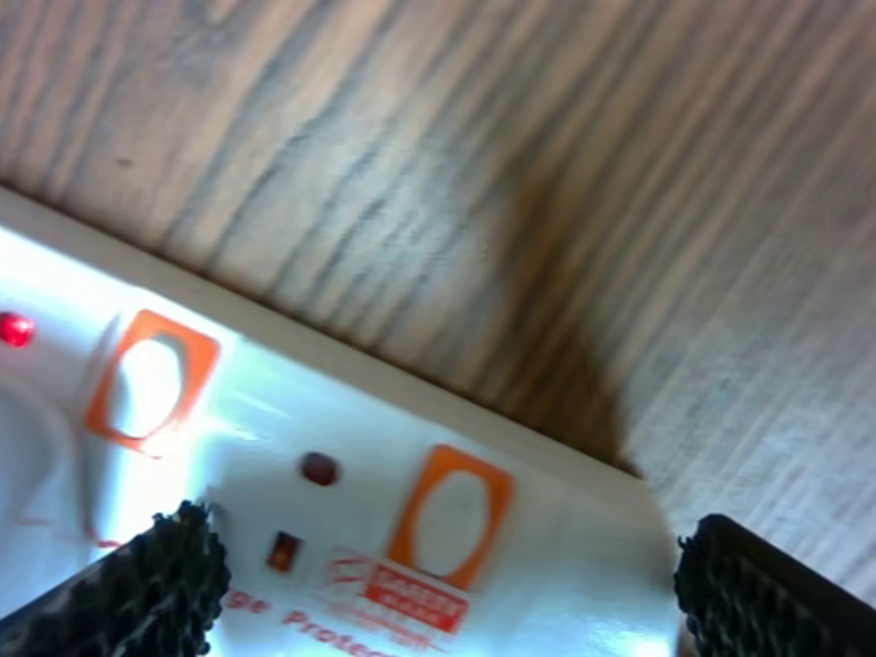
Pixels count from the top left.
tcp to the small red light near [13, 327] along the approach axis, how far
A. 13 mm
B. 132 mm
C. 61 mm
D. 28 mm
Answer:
A. 13 mm
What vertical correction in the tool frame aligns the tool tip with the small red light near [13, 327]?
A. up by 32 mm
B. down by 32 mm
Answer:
A. up by 32 mm
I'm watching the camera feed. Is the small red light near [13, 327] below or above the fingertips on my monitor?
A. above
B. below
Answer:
A. above
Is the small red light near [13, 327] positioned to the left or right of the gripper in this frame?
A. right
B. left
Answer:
B. left
